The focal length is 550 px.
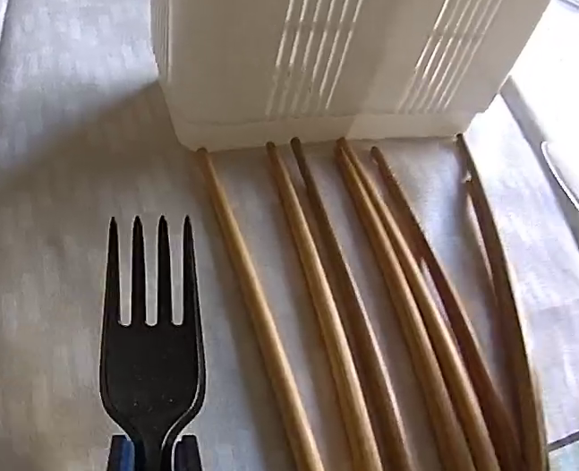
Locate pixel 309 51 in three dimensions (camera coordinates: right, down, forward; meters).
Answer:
(0.008, -0.058, 0.169)

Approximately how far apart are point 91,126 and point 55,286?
0.229ft

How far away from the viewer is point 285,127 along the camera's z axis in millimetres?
199

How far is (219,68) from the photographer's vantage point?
0.17 metres

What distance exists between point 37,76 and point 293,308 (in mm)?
143

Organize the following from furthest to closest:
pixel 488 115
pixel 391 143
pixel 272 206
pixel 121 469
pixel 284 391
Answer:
pixel 488 115, pixel 391 143, pixel 272 206, pixel 284 391, pixel 121 469

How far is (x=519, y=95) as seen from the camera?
27.1cm

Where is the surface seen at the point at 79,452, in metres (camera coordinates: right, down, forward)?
(-0.055, 0.058, 0.132)

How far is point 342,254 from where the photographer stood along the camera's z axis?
7.21 inches

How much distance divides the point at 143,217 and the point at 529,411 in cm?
14.5

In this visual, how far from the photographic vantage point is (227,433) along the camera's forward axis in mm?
145

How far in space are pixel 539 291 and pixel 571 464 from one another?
0.07m

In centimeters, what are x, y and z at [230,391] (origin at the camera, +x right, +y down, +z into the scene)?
(-1.6, 4.4, 15.2)

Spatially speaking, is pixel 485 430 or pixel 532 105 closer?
pixel 485 430

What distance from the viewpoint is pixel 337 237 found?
18.8 cm

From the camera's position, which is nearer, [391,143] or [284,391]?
[284,391]

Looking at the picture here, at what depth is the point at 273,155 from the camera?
20.0 cm

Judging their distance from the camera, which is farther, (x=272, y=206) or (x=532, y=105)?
(x=532, y=105)

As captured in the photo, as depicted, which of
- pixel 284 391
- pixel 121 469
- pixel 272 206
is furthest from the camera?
pixel 272 206

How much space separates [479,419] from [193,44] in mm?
141

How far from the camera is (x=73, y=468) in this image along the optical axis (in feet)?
0.42

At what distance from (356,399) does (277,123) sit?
98 millimetres

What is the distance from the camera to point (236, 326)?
0.538ft
